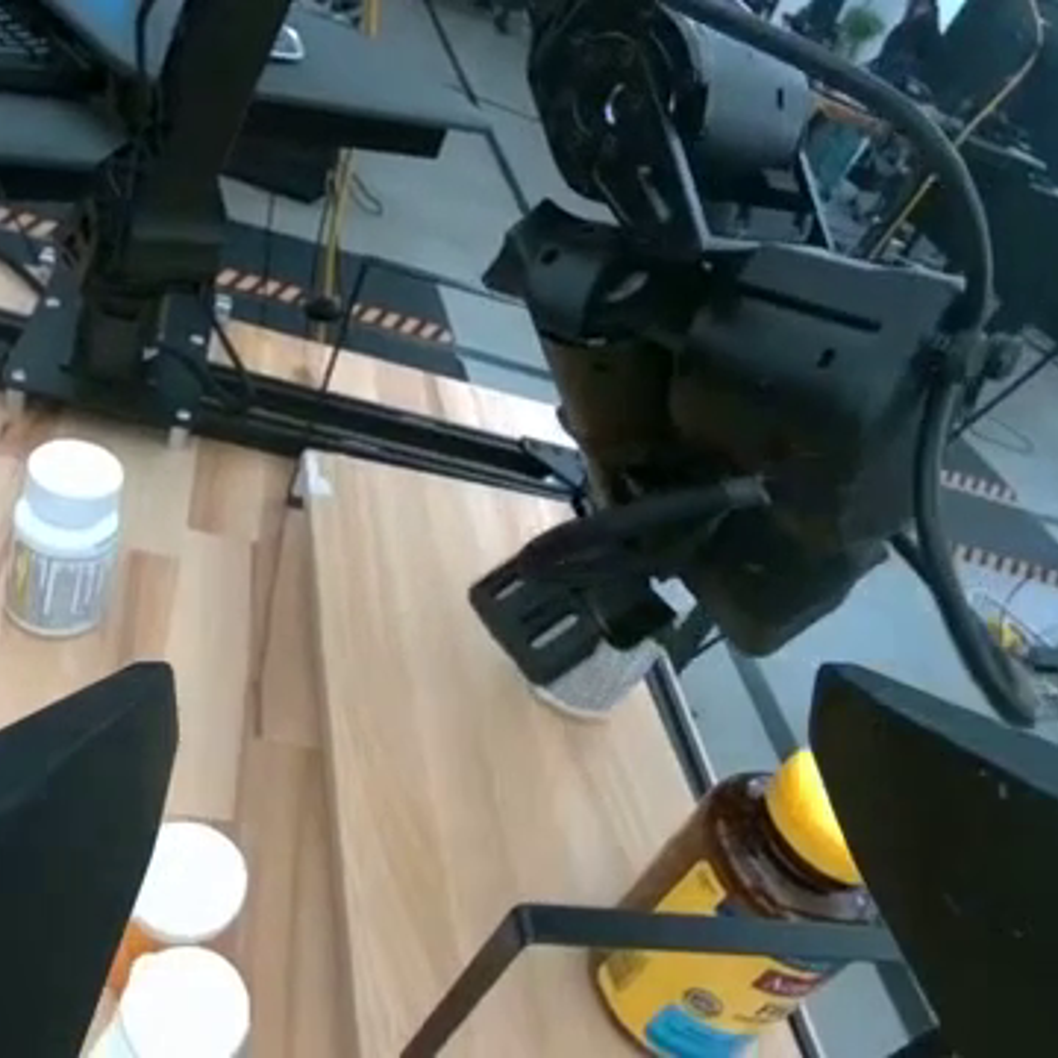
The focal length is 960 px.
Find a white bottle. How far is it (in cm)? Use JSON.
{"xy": [66, 515], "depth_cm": 45.1}
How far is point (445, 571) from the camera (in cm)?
57.8
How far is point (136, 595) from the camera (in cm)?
53.7
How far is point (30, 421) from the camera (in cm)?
62.1
